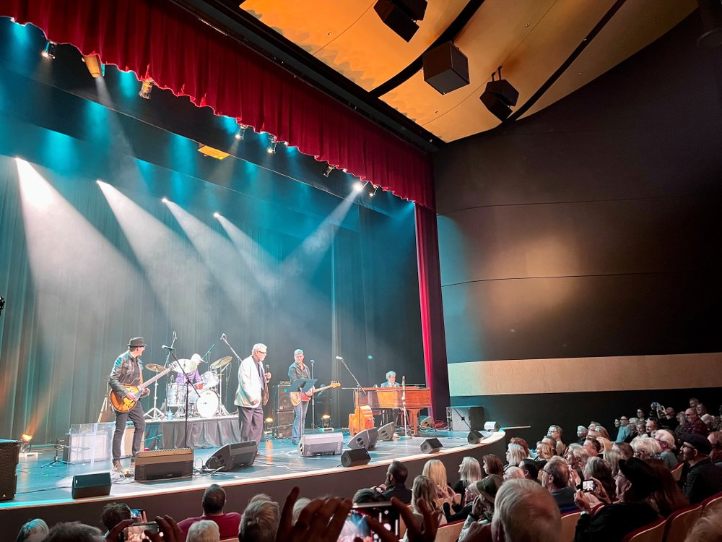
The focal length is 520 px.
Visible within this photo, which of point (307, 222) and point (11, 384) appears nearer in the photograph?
point (11, 384)

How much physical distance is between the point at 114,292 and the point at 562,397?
876cm

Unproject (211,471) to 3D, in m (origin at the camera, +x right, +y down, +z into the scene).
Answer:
(-1.60, 2.15, 5.59)

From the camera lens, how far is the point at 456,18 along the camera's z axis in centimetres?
697

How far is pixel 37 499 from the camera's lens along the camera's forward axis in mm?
4203

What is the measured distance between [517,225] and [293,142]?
15.6ft

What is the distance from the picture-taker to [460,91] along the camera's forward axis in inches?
342

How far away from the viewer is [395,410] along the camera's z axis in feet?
33.3

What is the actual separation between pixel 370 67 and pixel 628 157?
17.5 ft

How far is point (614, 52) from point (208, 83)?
717 cm

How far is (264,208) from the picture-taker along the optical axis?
12.0 m

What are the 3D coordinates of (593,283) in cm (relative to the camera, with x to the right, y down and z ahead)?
(420, 23, 945)

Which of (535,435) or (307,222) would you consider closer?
(535,435)

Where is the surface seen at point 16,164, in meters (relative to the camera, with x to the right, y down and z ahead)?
(-6.08, -1.88, 9.23)

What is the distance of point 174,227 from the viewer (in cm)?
1165

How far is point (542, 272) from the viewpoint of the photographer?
962 centimetres

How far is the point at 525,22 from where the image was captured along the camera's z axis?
730cm

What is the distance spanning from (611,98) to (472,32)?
13.6 feet

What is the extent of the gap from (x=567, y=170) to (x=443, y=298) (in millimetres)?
3357

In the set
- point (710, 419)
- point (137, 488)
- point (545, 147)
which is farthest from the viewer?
point (545, 147)

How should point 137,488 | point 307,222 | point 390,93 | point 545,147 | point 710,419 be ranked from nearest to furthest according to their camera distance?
point 137,488
point 710,419
point 390,93
point 545,147
point 307,222

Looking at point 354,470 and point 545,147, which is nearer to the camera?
point 354,470

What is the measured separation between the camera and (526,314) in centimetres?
950
